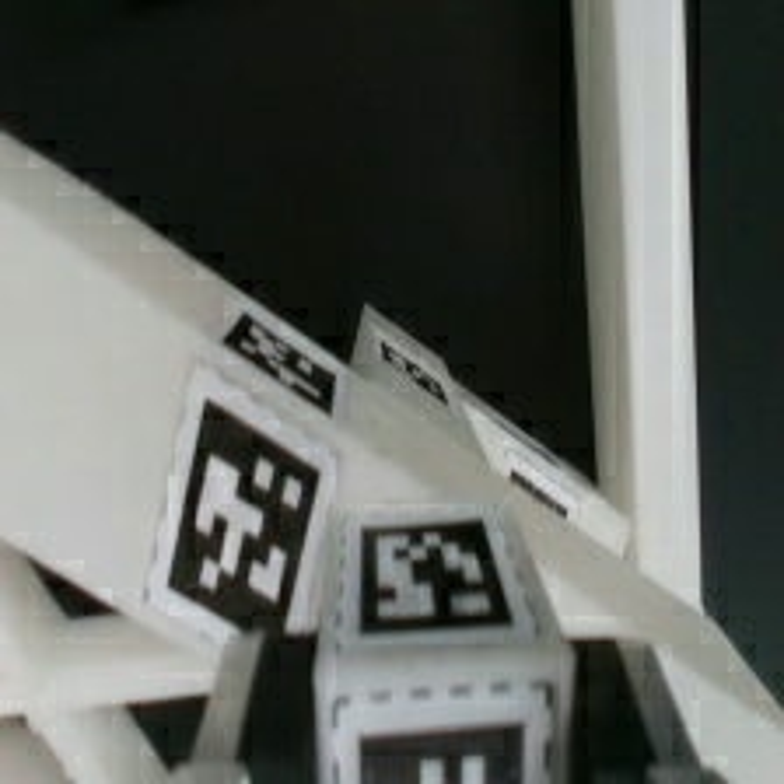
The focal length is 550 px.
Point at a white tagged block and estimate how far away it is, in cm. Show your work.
Pixel: (442, 656)
Edges: (320, 644), (565, 644)
Size in the image = 565 − 320 = 245 px
Physical size ≈ 2.8 cm
Distance from the camera = focal length × physical size / size in the image = 550 × 2.8 / 245 = 6.3 cm
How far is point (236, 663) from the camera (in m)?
0.072
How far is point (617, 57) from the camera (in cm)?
15.6
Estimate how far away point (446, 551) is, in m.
0.074
